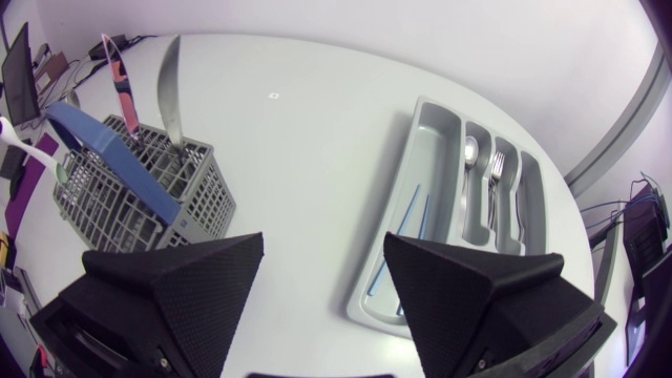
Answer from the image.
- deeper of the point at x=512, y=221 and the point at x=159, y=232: point at x=512, y=221
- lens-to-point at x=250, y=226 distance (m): 0.288
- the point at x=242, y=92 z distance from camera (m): 0.433
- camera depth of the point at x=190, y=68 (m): 0.487
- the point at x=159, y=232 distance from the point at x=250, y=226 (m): 0.141
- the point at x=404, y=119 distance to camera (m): 0.422
